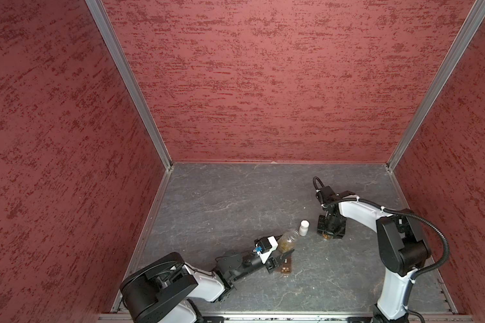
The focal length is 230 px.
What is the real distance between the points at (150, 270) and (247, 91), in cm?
75.4
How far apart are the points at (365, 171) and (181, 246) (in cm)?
95.0
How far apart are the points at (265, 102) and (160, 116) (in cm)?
48.3
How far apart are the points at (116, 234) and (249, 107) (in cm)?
72.1
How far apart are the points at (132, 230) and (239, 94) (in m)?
0.719
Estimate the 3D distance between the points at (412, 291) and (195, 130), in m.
1.115
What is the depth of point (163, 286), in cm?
52.7
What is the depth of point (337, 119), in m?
1.056
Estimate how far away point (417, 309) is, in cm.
81.0
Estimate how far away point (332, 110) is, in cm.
102.0
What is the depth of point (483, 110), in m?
0.737
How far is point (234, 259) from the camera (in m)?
0.637
